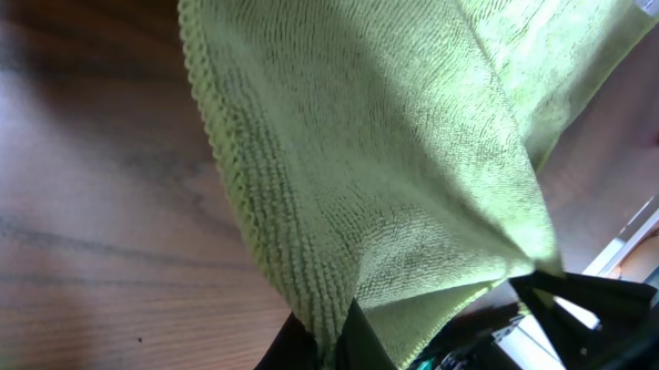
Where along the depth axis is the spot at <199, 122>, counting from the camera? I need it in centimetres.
roughly 12 centimetres
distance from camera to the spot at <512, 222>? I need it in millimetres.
roughly 225 millimetres
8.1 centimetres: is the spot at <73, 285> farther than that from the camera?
yep
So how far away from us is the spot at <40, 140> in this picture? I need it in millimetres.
roughly 100 millimetres
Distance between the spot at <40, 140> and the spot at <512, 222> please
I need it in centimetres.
roughly 23 centimetres
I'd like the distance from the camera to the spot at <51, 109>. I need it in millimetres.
roughly 97 millimetres
